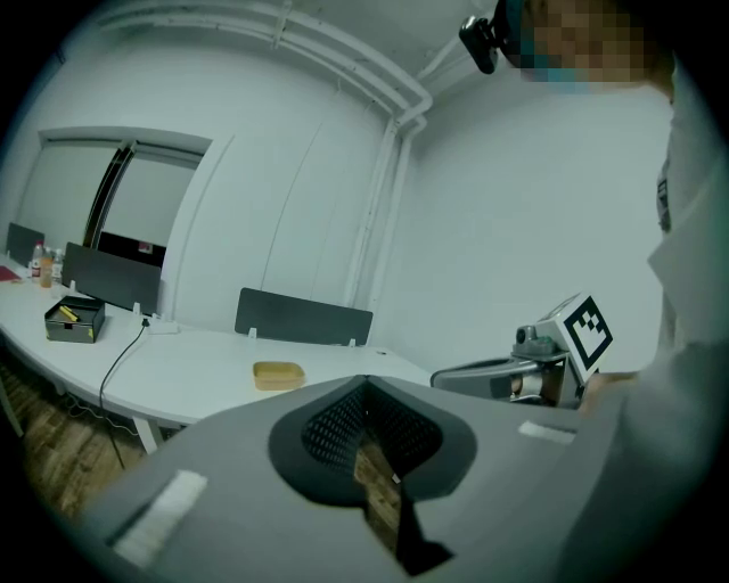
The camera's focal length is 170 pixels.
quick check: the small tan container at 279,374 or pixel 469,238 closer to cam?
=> small tan container at 279,374
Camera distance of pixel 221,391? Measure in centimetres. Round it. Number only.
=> 36
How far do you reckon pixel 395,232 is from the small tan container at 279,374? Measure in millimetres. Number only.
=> 1204
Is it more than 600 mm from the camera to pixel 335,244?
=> Yes.
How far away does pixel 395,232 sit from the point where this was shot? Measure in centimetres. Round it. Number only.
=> 130
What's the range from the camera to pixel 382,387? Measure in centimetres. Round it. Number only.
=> 9
